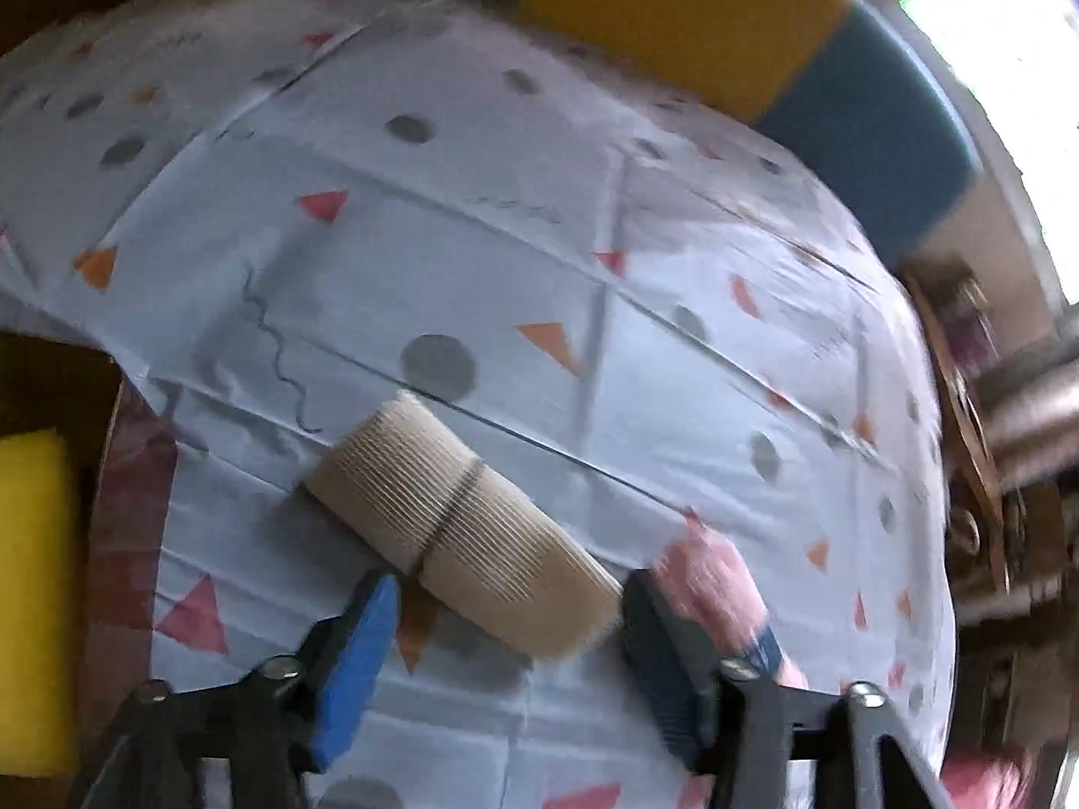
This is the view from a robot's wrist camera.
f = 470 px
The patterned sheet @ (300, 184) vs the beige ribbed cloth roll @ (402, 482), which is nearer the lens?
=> the beige ribbed cloth roll
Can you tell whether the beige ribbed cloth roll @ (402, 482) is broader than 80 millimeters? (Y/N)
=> N
